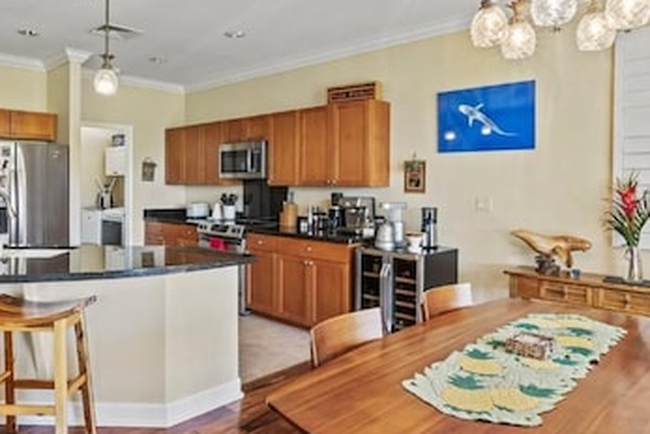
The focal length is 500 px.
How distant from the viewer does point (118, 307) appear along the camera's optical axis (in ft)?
8.75

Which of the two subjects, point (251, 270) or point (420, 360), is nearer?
point (420, 360)

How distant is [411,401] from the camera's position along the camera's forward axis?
138 cm

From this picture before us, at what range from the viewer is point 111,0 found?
10.9ft

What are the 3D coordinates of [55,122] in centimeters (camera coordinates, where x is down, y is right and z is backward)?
(-100, -286, -493)

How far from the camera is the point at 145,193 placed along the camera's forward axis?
243 inches

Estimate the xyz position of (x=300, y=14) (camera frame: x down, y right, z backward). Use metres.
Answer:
(-1.59, -0.21, -3.81)

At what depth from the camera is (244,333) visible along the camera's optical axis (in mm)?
4395

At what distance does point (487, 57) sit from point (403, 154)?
1045 millimetres

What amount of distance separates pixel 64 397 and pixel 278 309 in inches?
106

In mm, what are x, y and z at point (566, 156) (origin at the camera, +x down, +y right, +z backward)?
(-434, 1623, -3630)

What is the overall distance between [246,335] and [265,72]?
288 cm

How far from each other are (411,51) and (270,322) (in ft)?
9.10

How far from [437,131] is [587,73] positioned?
1.14 meters

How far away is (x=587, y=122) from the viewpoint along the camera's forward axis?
139 inches

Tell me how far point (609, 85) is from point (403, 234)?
1.85 meters

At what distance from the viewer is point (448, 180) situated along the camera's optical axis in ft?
13.9

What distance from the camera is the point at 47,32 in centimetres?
404

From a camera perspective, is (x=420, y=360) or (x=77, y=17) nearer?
(x=420, y=360)

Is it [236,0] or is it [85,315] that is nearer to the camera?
[85,315]

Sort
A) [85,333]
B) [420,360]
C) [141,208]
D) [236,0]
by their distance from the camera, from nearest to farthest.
[420,360] → [85,333] → [236,0] → [141,208]

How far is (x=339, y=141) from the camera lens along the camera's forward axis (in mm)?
4624

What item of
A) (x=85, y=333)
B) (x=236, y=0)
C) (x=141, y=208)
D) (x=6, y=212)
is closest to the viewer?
(x=85, y=333)
